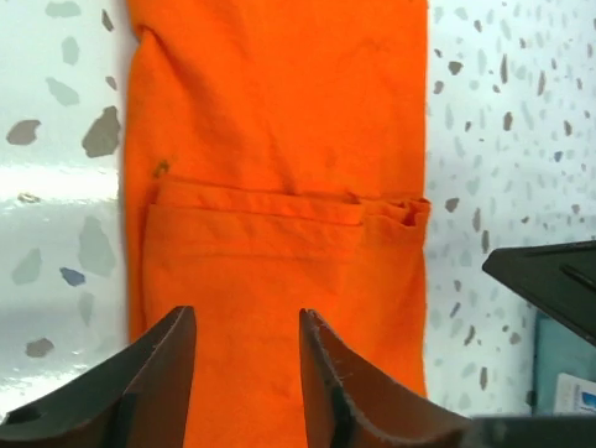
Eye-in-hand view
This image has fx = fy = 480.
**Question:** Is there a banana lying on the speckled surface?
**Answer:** No, there isn't.

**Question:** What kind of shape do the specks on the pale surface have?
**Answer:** Irregular, chip-like shapes

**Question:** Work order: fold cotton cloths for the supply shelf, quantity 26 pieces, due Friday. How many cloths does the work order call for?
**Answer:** The work order calls for 26 pieces.

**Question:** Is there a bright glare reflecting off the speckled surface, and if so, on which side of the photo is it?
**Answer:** Yes, a bright glare shows on the left side of the photo.

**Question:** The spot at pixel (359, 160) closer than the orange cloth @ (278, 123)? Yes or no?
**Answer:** No.

